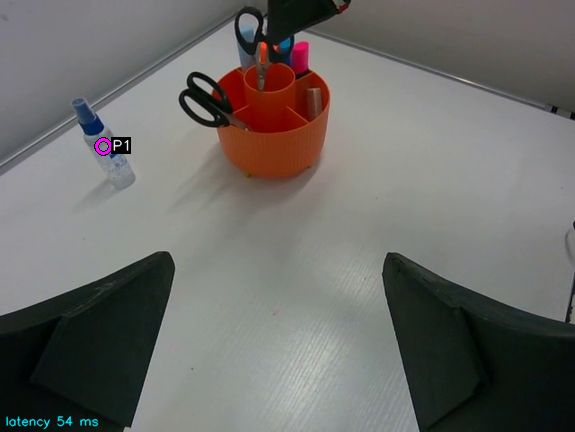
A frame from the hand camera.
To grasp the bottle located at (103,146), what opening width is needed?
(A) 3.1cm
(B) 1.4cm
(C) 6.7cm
A
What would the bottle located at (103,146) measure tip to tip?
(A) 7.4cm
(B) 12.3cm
B
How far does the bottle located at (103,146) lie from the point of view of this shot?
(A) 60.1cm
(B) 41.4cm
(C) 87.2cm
B
